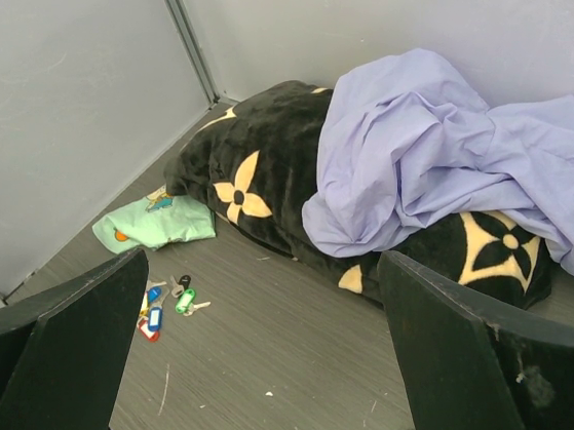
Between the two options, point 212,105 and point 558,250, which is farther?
point 212,105

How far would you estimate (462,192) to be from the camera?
0.472 metres

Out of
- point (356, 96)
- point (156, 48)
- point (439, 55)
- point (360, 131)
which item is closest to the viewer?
point (360, 131)

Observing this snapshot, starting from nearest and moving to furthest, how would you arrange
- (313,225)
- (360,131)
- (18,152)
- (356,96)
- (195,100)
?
(360,131) < (313,225) < (356,96) < (18,152) < (195,100)

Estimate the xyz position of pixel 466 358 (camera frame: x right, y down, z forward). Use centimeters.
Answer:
(3.8, 3.1, 8.8)

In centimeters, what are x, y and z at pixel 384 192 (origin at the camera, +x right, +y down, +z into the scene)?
(10.7, -2.5, 44.9)

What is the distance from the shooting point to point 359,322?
65.4 cm

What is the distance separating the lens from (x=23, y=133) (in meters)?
0.787

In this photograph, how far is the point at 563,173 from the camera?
48.2 centimetres

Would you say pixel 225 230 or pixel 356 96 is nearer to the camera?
pixel 356 96

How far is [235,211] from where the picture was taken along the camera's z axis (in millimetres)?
689

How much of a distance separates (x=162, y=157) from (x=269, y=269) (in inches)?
18.47

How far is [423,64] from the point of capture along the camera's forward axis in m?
0.581

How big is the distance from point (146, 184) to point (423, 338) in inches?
37.13

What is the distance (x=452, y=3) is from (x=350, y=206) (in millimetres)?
360

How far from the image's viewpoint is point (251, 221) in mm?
663

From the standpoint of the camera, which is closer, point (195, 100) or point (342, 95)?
point (342, 95)

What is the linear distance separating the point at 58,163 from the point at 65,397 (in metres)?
0.914

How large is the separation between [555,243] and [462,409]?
477mm

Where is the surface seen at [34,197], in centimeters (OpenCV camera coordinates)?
(-55.4, -3.8, 85.1)

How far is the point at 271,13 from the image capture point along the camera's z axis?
79.8cm

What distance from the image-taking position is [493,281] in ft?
1.506

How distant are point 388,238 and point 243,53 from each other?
2.134 feet
